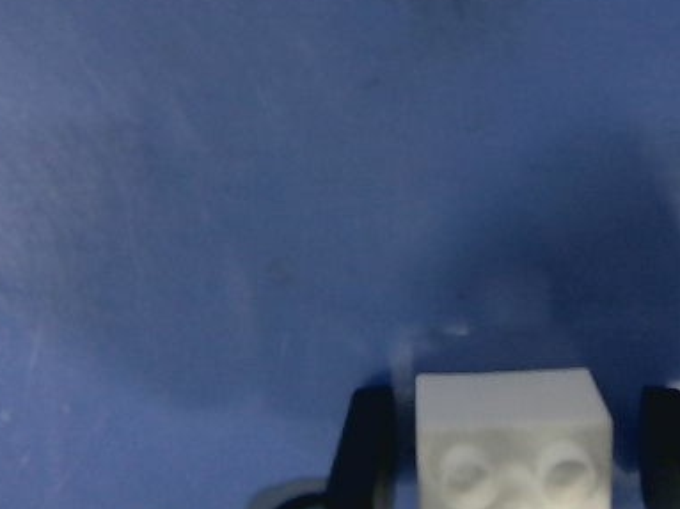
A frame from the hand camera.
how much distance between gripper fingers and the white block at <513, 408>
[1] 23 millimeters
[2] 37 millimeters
1

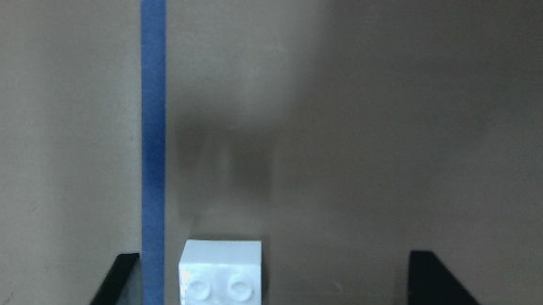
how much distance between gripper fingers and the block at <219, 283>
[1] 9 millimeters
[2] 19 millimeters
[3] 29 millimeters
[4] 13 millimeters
3

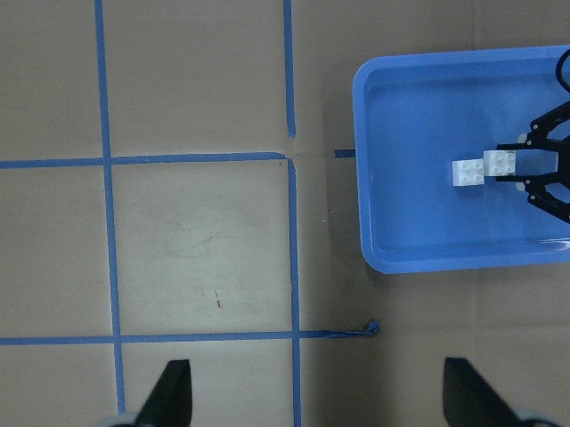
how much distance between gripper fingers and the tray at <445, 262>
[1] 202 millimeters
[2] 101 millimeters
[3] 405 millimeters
3

